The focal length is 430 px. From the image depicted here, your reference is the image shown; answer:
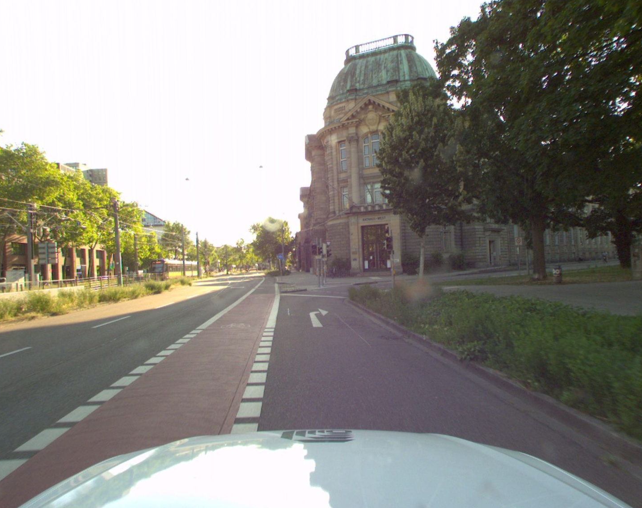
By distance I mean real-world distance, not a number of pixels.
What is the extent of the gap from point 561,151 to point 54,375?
44.0ft

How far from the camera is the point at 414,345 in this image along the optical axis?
8.55 meters

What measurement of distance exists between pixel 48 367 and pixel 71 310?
424 inches

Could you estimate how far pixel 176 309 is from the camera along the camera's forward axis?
1733 cm

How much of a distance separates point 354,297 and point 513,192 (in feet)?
32.4

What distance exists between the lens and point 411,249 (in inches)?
1844

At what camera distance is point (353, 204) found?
4892 centimetres

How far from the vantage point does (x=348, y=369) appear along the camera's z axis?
6.57m

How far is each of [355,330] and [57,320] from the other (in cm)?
1047

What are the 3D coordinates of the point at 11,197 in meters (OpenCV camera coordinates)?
(-35.60, -6.40, 49.19)

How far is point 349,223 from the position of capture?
157ft

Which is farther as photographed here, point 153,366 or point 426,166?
point 426,166

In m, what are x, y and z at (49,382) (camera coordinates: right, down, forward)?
(-3.88, 1.81, 6.07)

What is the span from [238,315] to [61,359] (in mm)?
7079

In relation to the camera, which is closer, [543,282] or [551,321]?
[551,321]

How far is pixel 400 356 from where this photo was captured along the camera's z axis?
24.5 feet

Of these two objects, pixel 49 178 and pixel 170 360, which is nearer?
pixel 170 360

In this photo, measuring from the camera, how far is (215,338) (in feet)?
31.7

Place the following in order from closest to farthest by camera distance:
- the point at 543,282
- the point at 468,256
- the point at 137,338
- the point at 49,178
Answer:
the point at 137,338 < the point at 543,282 < the point at 468,256 < the point at 49,178

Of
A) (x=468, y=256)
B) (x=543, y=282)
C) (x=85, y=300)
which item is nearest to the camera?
(x=85, y=300)

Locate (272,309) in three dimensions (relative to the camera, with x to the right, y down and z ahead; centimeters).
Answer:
(-182, 209, 1629)

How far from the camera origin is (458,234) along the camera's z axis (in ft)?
166

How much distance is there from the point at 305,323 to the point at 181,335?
346 centimetres
